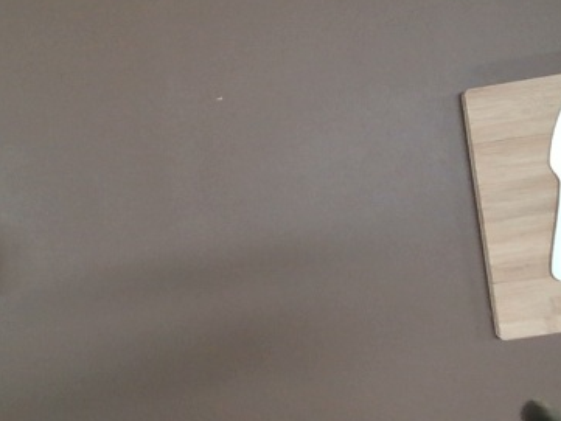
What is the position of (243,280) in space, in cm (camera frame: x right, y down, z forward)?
(-3.6, 6.8, 58.7)

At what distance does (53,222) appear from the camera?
60.1 cm

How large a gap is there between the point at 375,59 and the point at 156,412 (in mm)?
406

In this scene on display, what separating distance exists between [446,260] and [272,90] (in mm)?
233

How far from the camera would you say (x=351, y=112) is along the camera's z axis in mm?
574

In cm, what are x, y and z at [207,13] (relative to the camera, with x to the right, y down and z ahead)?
(-7.0, -18.9, 58.4)

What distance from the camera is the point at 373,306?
0.577 metres

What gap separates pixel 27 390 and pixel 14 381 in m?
0.016

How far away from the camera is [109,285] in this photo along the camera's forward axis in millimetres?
598

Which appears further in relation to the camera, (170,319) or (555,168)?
(170,319)

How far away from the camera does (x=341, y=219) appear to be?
57.8 centimetres

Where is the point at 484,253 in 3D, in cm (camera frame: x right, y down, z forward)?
(19.4, 4.2, 56.5)

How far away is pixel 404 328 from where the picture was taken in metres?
0.575

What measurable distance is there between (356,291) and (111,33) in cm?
34.5

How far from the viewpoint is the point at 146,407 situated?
1.961 ft

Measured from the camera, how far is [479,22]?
0.563m

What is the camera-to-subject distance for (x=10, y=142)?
1.977ft

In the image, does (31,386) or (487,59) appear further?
(31,386)

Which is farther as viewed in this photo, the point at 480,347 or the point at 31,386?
the point at 31,386

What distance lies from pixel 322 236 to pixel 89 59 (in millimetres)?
285

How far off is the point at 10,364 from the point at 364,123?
0.427 meters
